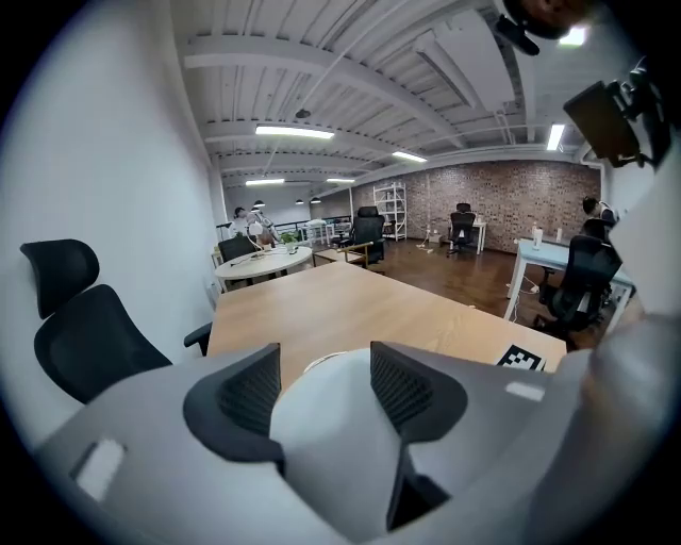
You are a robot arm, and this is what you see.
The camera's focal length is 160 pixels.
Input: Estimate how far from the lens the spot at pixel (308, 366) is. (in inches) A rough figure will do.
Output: 15
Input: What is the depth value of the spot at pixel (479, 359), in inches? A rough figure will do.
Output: 12
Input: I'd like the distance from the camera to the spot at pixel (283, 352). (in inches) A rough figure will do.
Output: 17
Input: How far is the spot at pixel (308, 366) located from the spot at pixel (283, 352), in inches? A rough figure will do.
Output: 4
